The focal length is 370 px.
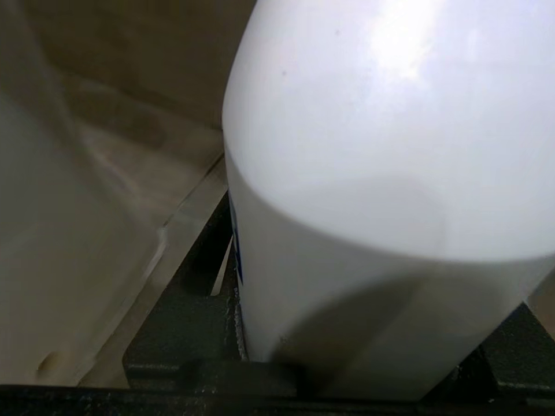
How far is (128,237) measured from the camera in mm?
298

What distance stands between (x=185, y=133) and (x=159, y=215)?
4.97 inches

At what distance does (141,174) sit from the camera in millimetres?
412

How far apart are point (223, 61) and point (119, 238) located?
20.8cm

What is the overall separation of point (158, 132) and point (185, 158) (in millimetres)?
55

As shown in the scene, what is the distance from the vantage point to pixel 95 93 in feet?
1.597

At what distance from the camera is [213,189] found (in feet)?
1.346

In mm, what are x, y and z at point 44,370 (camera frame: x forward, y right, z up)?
(246, -150, -105)

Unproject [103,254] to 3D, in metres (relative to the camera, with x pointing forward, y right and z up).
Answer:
(0.273, -0.124, -0.033)

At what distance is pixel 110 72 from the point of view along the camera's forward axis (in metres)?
0.464

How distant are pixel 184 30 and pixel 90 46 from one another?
0.144 meters

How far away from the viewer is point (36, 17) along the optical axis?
0.442 metres

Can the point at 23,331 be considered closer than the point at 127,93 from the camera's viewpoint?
Yes

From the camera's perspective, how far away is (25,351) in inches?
8.90

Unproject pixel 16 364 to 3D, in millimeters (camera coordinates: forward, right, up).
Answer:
(223, -152, -92)

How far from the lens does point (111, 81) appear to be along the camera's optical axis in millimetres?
477

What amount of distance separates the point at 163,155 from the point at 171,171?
29mm

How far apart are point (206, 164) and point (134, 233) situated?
148 millimetres

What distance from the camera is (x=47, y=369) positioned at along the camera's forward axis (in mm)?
248
